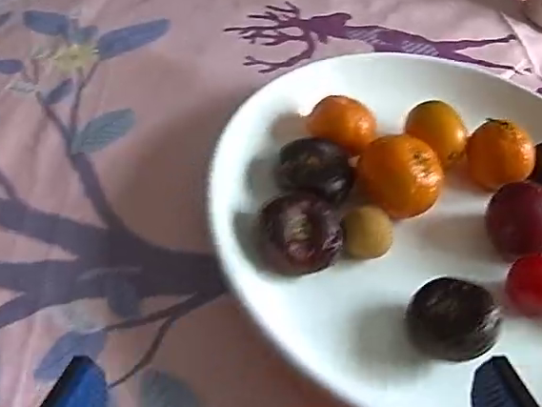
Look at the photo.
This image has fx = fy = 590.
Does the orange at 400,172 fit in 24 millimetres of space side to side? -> No
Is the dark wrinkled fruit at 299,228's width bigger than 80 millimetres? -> No
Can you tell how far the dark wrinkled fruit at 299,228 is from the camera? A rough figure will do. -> 263 millimetres.
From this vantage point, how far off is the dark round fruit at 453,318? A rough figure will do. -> It's 240 millimetres away.
